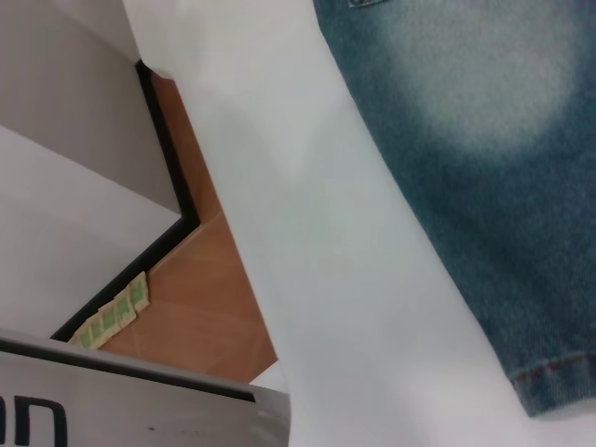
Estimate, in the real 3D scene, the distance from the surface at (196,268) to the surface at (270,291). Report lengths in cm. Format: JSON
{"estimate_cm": 124.5}
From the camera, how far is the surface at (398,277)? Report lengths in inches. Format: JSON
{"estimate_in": 11.1}
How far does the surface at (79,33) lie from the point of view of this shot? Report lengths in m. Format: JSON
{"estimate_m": 1.827}
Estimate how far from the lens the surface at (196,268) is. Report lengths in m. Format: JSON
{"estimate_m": 1.542}
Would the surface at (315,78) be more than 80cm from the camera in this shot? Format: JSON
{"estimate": false}
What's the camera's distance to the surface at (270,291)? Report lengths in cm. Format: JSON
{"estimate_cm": 33.1}
